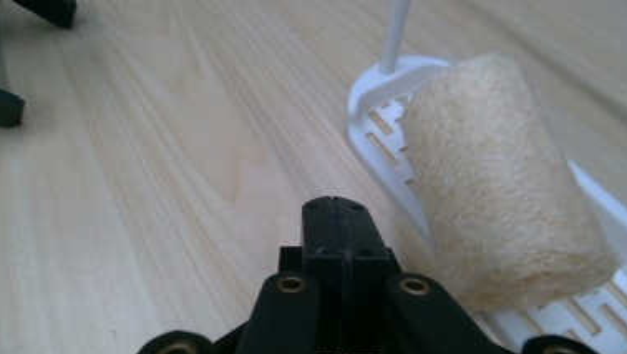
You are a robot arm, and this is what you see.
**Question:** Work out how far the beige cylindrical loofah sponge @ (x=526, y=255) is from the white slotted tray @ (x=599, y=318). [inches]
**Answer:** Approximately 2.6 in.

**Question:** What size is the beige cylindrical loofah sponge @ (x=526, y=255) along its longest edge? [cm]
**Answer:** Approximately 8.4 cm.

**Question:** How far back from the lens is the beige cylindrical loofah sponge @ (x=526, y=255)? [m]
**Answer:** Approximately 0.096 m.

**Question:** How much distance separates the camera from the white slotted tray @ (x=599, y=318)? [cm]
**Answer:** Approximately 13.0 cm.

